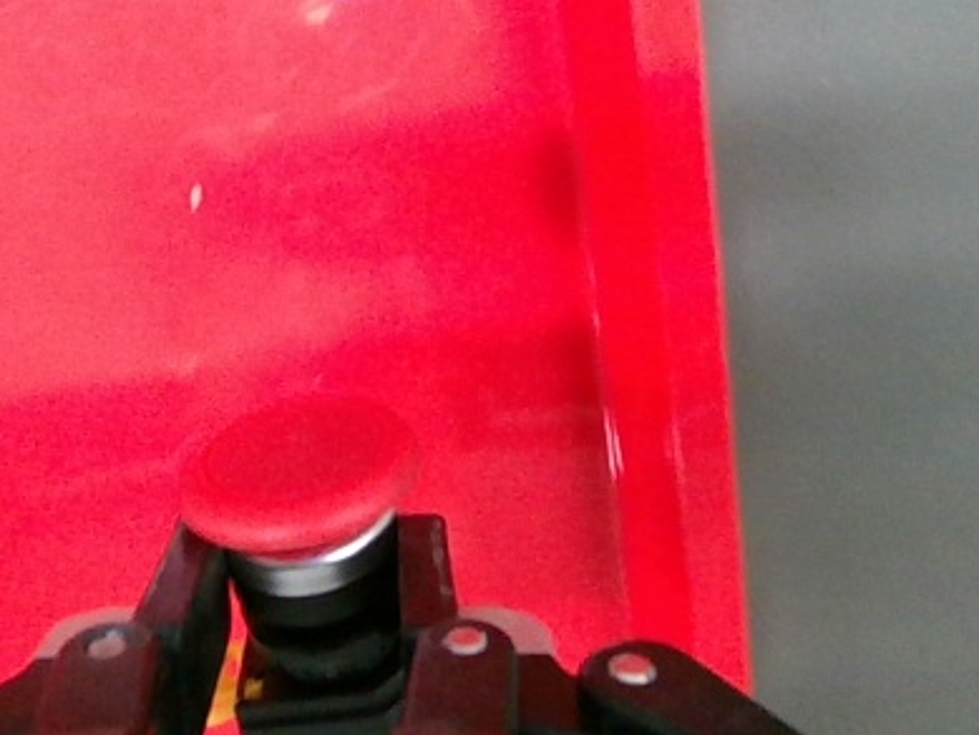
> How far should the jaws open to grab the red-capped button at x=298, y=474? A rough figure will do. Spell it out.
three centimetres
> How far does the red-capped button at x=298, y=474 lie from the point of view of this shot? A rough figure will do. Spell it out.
fourteen centimetres
